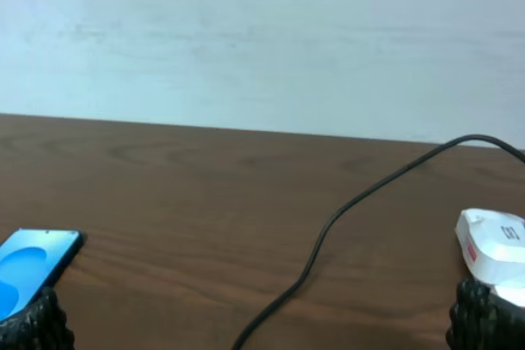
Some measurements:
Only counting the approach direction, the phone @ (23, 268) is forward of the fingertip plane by 209 millimeters.
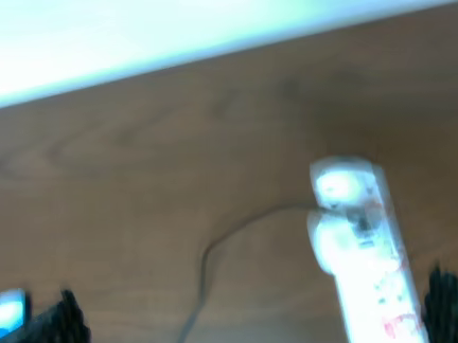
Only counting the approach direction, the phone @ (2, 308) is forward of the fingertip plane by 240 millimeters.
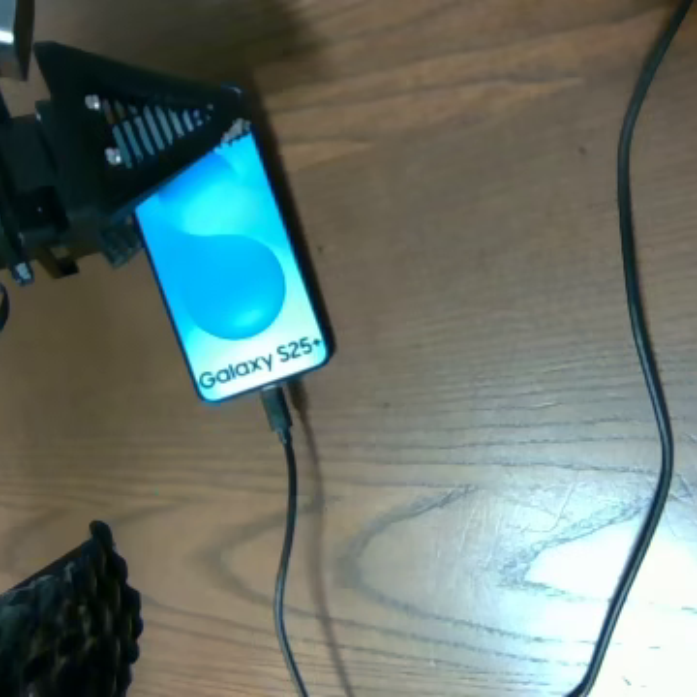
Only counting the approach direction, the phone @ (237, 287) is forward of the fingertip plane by 250 millimeters.
